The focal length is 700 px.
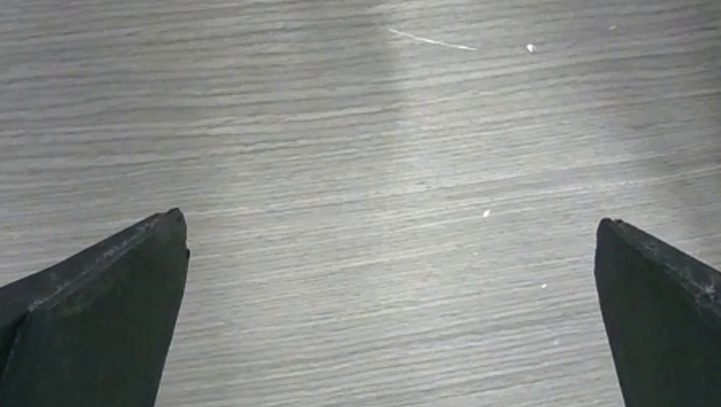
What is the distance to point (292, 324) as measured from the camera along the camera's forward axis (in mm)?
308

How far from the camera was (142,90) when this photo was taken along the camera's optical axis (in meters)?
0.271

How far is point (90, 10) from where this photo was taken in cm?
25.9

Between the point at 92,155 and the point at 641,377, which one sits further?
the point at 92,155

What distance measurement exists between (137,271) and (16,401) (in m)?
0.039

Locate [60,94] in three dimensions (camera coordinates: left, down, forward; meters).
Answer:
(0.114, -0.042, 0.268)

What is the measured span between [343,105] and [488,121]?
61mm

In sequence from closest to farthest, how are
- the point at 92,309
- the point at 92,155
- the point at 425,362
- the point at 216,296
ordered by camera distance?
the point at 92,309
the point at 92,155
the point at 216,296
the point at 425,362

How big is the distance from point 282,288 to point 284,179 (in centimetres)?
4.9

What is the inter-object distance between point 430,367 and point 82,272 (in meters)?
0.233

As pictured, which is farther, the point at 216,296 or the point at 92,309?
the point at 216,296

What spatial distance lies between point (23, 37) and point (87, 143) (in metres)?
0.045

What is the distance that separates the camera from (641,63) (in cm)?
28.7

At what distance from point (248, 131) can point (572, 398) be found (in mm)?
198

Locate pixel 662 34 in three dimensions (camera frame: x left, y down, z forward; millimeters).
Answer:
(-128, -72, 283)

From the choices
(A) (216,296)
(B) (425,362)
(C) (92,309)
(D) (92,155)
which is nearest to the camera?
(C) (92,309)

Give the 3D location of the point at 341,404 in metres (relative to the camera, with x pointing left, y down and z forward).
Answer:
(0.008, 0.090, 0.323)

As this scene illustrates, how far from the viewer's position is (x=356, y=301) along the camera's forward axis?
12.11 inches

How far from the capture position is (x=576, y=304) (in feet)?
1.047

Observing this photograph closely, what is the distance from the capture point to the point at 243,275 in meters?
0.299

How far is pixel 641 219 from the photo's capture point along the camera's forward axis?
1.016 ft

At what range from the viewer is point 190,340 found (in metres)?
0.305

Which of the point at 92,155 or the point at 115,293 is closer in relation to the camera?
the point at 115,293
